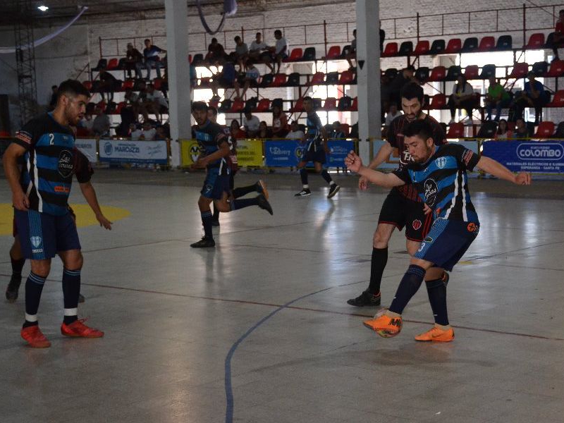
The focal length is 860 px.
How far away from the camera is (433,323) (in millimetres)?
7138

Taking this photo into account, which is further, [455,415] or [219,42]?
[219,42]

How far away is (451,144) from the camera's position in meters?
6.47

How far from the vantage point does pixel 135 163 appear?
94.9ft

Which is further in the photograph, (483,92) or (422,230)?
(483,92)

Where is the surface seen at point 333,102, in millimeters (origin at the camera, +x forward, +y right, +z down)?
(29564, 1748, -3725)

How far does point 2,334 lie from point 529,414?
169 inches

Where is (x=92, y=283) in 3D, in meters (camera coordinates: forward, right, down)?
(9.26, -2.03, 0.77)

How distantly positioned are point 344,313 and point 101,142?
2358 cm

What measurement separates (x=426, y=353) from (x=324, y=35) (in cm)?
2747

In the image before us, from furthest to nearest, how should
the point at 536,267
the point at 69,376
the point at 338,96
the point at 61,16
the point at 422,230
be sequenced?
the point at 61,16 → the point at 338,96 → the point at 536,267 → the point at 422,230 → the point at 69,376

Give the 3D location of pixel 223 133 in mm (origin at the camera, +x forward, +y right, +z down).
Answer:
(11859, -808, -1069)

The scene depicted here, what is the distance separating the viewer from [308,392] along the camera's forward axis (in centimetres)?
540

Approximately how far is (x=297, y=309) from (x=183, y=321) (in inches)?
41.4

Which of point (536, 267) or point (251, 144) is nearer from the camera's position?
point (536, 267)

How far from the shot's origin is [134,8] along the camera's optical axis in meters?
36.9

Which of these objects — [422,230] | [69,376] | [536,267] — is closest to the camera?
[69,376]

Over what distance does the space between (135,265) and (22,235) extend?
375 centimetres

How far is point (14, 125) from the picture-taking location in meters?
41.8

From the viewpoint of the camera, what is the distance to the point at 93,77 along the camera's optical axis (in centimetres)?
3934

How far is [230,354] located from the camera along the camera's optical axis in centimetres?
633

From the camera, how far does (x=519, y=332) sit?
6783mm

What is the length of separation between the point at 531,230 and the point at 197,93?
25.3m
